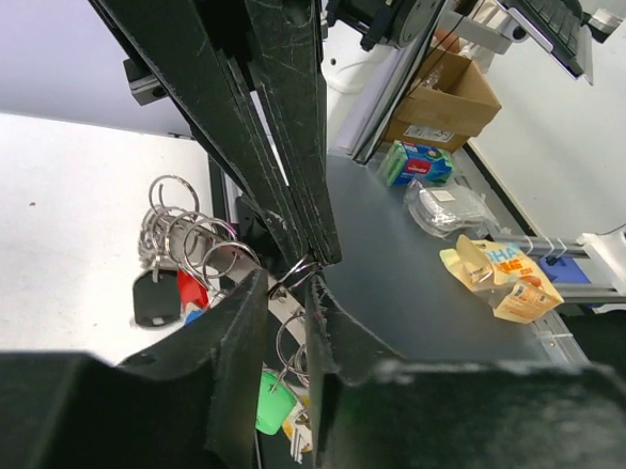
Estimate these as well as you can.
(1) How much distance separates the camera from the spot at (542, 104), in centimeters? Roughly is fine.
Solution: about 245 cm
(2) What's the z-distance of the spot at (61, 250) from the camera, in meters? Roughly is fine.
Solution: about 0.51 m
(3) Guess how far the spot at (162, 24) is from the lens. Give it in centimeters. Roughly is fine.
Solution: about 10 cm
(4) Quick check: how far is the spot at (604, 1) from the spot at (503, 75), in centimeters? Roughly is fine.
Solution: about 62 cm
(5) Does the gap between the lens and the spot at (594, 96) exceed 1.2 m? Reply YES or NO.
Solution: YES
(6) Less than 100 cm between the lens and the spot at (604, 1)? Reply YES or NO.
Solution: NO
